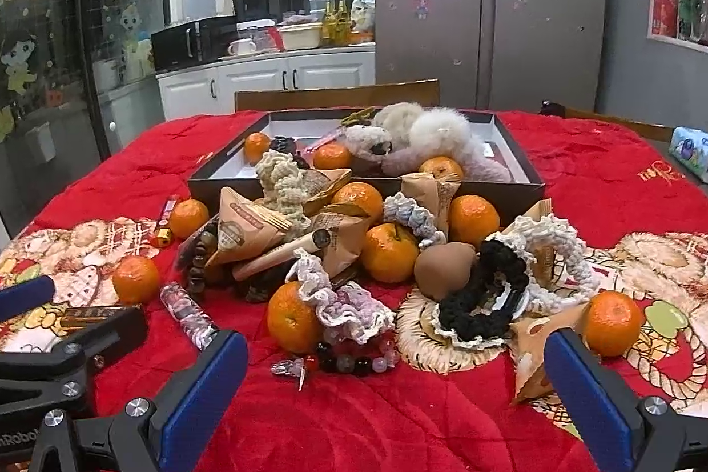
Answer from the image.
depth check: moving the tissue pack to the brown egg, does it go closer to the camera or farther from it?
closer

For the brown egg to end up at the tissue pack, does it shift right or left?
right

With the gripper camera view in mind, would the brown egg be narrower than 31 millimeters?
nope

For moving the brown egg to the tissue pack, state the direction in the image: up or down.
up

